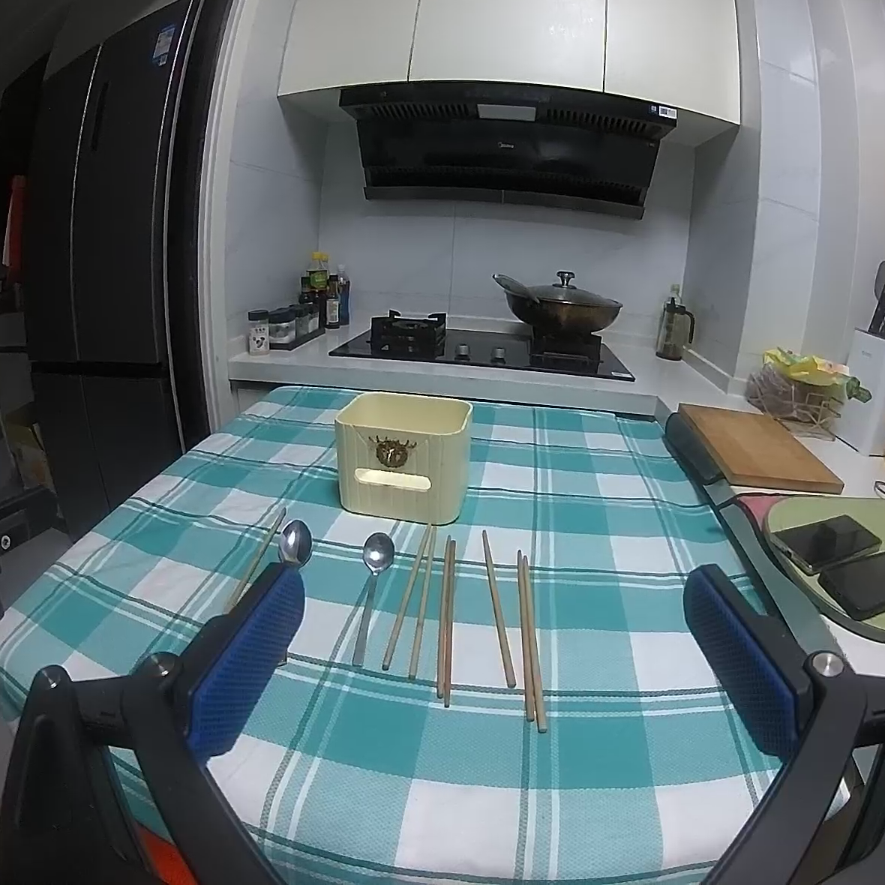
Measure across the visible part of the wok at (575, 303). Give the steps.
True size ≈ 29.7 cm
Endpoints: (508, 303), (620, 303)
Size in the image = 620 - 508 = 112 px
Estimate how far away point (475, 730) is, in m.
0.301
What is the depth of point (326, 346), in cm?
118.1
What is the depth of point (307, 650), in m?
0.357
